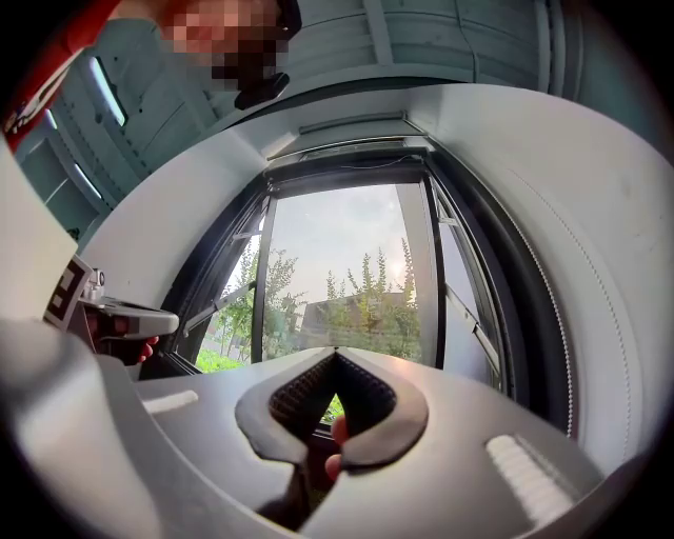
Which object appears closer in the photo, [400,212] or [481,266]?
[481,266]

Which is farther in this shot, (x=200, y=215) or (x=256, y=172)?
(x=256, y=172)

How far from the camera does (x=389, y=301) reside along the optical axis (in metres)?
0.502

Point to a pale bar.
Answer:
(347, 132)

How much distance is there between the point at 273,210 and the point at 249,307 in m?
0.448

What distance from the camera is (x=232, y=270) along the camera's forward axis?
0.526 metres

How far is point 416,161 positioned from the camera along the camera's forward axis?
0.479m

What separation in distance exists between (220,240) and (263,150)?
534 millimetres

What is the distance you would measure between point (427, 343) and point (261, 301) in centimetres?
62.2

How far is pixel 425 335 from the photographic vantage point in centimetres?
44.3

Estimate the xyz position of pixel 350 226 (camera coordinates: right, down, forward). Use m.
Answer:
(0.062, -0.162, 0.593)

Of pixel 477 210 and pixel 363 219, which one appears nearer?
pixel 477 210

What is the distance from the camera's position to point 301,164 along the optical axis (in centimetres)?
60.0

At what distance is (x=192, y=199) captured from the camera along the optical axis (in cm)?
35.7

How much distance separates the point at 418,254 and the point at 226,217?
668mm

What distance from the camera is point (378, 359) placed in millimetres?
89

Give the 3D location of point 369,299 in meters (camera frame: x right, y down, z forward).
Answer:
(0.117, 0.099, 0.521)

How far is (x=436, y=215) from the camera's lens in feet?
1.512
